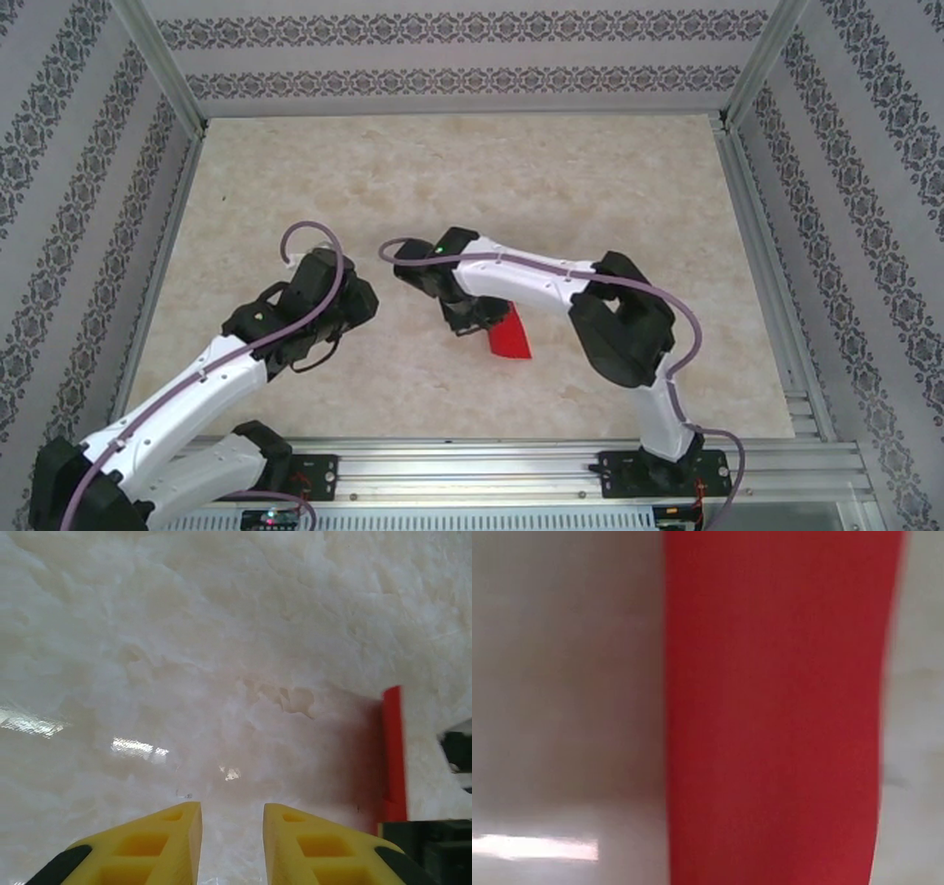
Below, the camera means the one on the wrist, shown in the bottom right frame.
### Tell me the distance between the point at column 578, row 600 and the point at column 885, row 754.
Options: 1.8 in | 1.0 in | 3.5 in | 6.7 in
3.5 in

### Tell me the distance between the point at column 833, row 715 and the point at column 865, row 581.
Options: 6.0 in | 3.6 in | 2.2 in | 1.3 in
1.3 in

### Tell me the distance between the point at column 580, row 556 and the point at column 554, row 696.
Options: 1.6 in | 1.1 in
1.1 in

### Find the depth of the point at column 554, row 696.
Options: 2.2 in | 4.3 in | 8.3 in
4.3 in

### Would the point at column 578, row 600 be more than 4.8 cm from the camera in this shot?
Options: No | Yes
Yes

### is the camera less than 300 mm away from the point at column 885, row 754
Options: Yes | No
Yes

